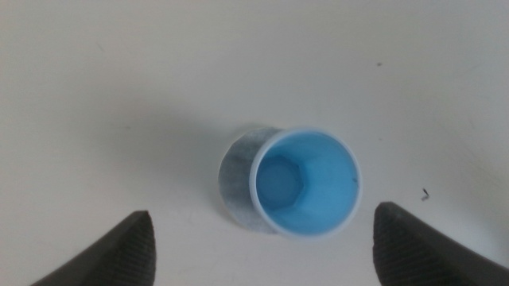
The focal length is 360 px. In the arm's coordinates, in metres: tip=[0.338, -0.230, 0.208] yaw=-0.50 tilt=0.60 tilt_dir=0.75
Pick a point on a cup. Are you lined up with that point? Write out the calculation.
Cup: pixel (306, 183)
Spot straight below the gripper: (219, 222)
Gap right in the picture ≈ 0.068 m
Gap up in the picture ≈ 0.027 m
Picture right, in the arm's axes = (cos(yaw), sin(yaw)) = (cos(-0.50), sin(-0.50)) = (0.878, -0.479)
Picture up, in the arm's axes = (-sin(yaw), cos(yaw)) = (0.479, 0.878)
Move = gap right · picture right + gap up · picture up = 0.068 · (0.878, -0.479) + 0.027 · (0.479, 0.878) = (0.073, -0.009) m
New position = tip + move = (0.338, -0.230) + (0.073, -0.009) = (0.411, -0.239) m
Length of the move = √(0.073² + (-0.009)²) = 0.074 m
Lined up (within 0.02 m)? 0.074 ≥ 0.02, so no
